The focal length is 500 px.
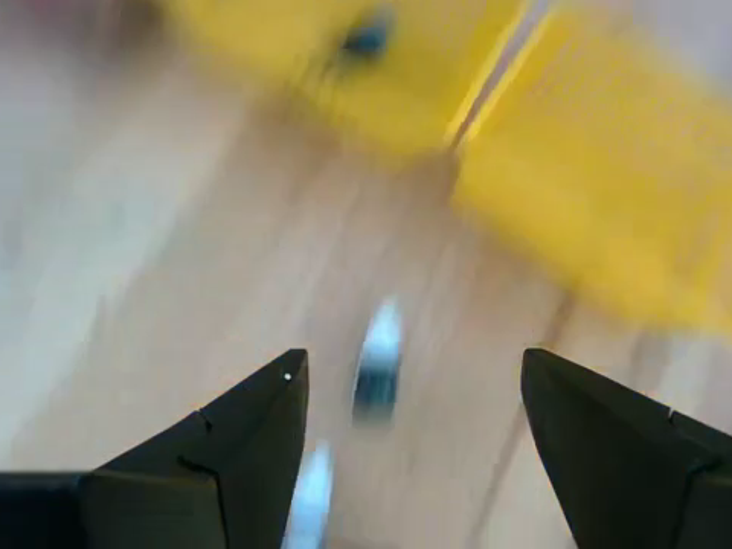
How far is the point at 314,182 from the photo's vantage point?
25.3 centimetres

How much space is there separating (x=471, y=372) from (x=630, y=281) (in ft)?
0.29

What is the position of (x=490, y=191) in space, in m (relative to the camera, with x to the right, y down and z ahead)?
(0.069, -0.046, 0.274)

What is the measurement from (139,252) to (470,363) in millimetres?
165

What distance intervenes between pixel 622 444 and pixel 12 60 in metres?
0.29

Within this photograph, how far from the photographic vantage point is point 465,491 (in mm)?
227

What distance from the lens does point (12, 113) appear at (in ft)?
0.75

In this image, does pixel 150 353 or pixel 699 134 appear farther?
pixel 699 134

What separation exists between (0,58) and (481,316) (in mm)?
264

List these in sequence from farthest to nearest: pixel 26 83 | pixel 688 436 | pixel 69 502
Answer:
pixel 26 83 > pixel 688 436 > pixel 69 502

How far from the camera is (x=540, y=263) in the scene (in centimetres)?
26.9

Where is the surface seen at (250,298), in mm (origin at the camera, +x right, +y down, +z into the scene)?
(-53, 11, 230)

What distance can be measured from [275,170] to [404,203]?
0.226 ft

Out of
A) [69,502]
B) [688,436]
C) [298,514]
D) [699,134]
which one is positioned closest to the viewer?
[69,502]

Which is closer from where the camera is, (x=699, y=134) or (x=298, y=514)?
(x=298, y=514)

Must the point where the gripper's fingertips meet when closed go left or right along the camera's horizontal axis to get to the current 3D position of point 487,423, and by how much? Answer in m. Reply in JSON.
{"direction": "right", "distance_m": 0.048}

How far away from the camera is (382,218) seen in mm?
256

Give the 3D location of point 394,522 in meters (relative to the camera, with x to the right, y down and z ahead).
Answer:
(0.013, 0.110, 0.217)

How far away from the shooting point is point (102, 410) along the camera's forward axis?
204 millimetres

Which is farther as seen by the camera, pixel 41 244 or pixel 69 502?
pixel 41 244

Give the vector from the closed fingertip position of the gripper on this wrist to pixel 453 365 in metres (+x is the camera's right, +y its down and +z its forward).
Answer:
(0.032, 0.025, 0.133)

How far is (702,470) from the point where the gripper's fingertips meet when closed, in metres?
0.06

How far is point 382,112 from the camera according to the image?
252 millimetres

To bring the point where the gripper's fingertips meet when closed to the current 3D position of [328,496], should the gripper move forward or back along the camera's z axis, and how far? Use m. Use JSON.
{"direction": "forward", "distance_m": 0.105}

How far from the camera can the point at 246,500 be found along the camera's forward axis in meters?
0.07

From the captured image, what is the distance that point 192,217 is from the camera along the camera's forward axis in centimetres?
23.4

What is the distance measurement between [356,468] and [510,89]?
0.22 meters
